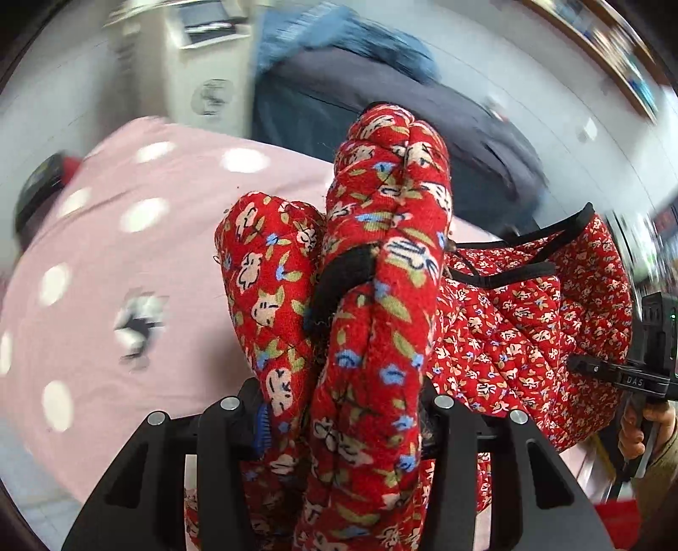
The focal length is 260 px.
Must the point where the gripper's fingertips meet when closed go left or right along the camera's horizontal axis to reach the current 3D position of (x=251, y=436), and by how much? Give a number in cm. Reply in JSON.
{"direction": "left", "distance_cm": 2.5}

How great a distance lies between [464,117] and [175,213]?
36.68 inches

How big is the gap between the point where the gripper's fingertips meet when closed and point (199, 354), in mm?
214

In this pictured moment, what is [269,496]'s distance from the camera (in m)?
0.076

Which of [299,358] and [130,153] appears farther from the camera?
[130,153]

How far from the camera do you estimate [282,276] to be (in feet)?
0.284

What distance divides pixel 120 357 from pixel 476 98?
1.585m

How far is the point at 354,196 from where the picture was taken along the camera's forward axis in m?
0.083

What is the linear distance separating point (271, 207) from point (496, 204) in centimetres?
82.7

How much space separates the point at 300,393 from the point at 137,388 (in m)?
0.279

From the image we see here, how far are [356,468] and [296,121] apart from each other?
108.2 centimetres

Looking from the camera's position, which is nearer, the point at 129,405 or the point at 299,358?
the point at 299,358

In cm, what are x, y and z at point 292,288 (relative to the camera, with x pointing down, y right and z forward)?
(0.0, -1.4, 8.6)

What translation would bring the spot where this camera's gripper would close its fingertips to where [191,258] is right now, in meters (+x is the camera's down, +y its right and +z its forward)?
(-0.074, -0.193, 0.180)

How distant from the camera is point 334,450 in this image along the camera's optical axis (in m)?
0.062

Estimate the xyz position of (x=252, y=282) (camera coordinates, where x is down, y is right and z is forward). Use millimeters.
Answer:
(-2, -30, 90)

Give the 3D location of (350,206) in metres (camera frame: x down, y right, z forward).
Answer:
(-0.026, 0.004, 0.081)

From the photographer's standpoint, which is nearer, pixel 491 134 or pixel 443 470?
pixel 443 470

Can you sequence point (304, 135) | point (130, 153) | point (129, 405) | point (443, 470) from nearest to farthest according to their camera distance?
1. point (443, 470)
2. point (129, 405)
3. point (130, 153)
4. point (304, 135)

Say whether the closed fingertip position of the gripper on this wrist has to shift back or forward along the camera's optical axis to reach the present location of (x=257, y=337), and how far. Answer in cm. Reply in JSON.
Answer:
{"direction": "back", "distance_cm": 4.5}

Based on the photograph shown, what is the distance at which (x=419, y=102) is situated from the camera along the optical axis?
0.689 m

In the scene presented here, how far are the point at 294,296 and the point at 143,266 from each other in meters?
0.320

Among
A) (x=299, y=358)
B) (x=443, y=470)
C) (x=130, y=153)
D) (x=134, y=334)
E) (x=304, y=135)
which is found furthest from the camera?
(x=304, y=135)

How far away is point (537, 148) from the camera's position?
35.17 inches

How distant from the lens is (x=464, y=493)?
39 millimetres

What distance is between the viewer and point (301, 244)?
0.301 feet

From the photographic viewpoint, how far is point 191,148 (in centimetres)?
38.9
